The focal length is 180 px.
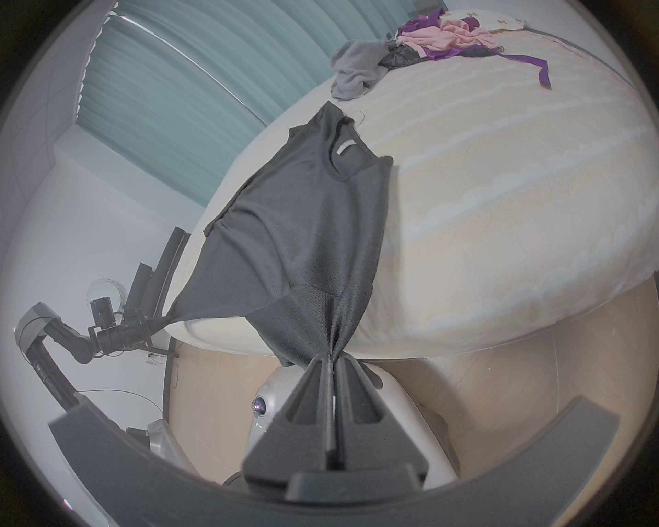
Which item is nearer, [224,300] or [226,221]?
[224,300]

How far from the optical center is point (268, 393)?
350 mm

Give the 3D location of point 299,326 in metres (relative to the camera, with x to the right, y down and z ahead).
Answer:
(-0.025, 0.052, 0.143)

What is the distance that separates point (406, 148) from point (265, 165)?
390mm

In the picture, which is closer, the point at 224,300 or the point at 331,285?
the point at 331,285

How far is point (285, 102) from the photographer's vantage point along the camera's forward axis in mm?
1176

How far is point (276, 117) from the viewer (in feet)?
4.23

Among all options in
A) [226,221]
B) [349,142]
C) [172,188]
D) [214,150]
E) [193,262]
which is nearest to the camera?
[349,142]

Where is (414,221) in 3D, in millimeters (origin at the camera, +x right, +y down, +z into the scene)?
(67, -33, 129)

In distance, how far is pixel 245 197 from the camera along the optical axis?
42.4cm

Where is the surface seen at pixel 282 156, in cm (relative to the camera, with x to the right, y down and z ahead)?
(-11.0, -25.5, 37.6)

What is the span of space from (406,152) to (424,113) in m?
0.09

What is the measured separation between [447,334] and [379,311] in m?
0.06

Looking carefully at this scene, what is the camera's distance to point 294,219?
0.712 ft

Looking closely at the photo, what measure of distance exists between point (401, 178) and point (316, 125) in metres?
0.31

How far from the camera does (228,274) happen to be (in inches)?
11.25

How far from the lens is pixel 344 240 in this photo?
15.3cm

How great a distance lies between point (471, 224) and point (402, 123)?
183mm

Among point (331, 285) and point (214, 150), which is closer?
point (331, 285)

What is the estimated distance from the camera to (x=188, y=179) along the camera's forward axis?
177.1cm

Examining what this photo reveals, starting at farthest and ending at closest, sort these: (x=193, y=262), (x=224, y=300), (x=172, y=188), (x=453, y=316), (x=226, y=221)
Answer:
(x=172, y=188) > (x=193, y=262) > (x=226, y=221) > (x=224, y=300) > (x=453, y=316)

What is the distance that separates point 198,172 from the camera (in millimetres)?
1703

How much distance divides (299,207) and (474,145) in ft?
0.69
